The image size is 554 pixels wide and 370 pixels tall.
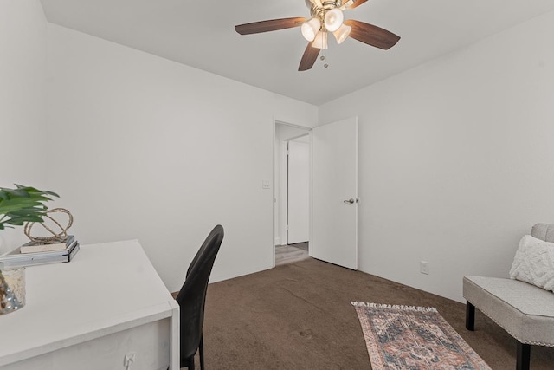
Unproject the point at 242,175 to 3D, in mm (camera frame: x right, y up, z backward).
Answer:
(-434, 121, -3160)

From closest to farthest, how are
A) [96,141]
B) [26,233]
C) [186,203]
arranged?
1. [26,233]
2. [96,141]
3. [186,203]

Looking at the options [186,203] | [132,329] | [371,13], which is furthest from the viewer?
[186,203]

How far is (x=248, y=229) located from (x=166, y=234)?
3.24ft

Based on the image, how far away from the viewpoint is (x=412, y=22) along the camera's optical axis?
2.00 m

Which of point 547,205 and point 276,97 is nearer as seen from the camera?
point 547,205

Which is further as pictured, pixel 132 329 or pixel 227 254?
pixel 227 254

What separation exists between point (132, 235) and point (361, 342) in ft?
7.13

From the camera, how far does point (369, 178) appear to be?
3.21 metres

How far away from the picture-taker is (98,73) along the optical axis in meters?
2.24

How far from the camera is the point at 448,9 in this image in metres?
1.86

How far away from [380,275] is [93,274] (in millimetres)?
2955

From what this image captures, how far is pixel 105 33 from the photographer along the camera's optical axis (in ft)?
7.12

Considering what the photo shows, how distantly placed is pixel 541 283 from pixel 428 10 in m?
2.03

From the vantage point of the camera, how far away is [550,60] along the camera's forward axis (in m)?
1.93

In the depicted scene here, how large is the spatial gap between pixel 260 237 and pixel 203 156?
1.29 metres

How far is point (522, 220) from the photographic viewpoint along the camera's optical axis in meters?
2.04

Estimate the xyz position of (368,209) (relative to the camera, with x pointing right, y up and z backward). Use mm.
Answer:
(1181, -313, -3219)

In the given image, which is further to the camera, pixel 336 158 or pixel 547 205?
pixel 336 158

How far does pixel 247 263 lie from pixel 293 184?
7.08 feet

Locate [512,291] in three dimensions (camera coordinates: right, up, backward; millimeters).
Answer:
(1519, -688, -1608)

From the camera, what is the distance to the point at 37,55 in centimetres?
177

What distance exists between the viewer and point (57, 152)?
2064mm
